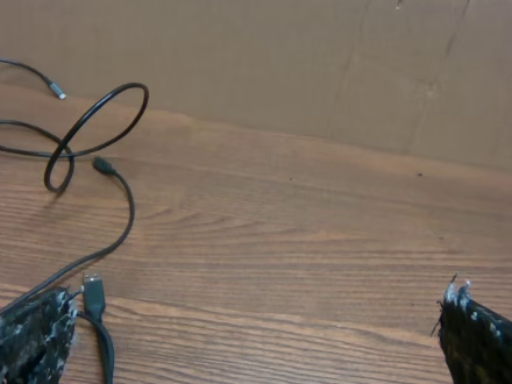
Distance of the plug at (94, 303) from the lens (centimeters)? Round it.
The camera is 28cm from the plug at (94, 303).

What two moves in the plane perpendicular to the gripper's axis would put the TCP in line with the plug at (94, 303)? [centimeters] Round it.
Move 12cm left and 13cm down.

